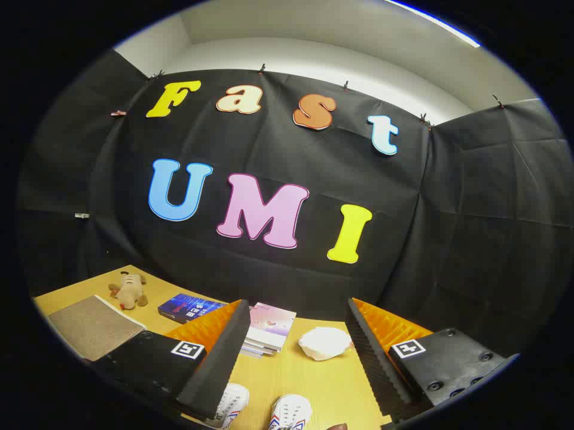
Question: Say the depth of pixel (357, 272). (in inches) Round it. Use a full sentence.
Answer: Measured from the camera, pixel (357, 272) is 34 inches away.

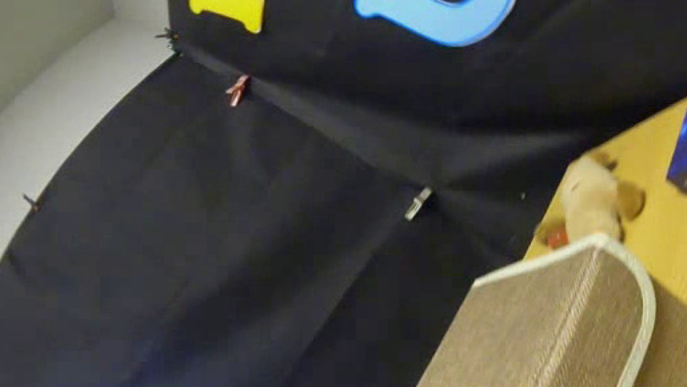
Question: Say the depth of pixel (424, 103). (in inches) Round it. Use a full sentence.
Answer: Measured from the camera, pixel (424, 103) is 43 inches away.

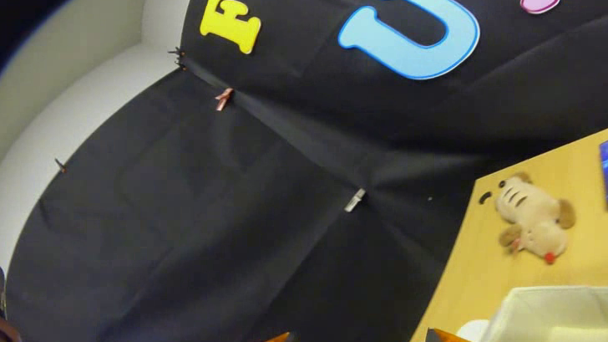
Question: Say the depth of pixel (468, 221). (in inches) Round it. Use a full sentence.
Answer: Measured from the camera, pixel (468, 221) is 25 inches away.

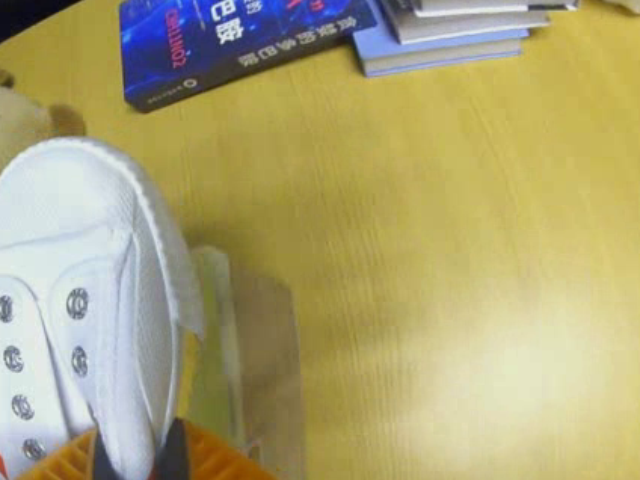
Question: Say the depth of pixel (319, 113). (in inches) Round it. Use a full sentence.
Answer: Measured from the camera, pixel (319, 113) is 18 inches away.

